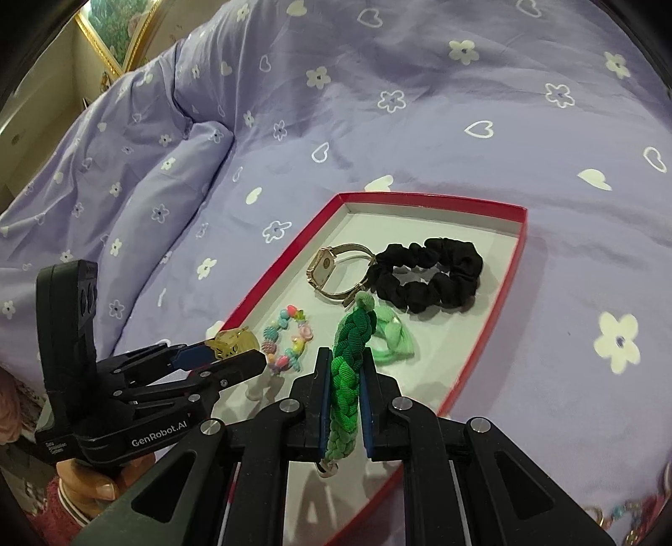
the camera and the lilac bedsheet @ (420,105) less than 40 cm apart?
yes
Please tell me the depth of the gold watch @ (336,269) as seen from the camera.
The camera is separated from the gold watch @ (336,269) by 25.1 cm.
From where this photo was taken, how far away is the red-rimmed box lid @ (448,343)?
The range from the camera to the red-rimmed box lid @ (448,343) is 15.4 cm.
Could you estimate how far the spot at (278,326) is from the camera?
From where the picture was taken, the spot at (278,326) is about 23.8 cm away.
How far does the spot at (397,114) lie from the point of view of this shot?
Along the camera's viewing axis, the spot at (397,114) is 29.8 cm out.
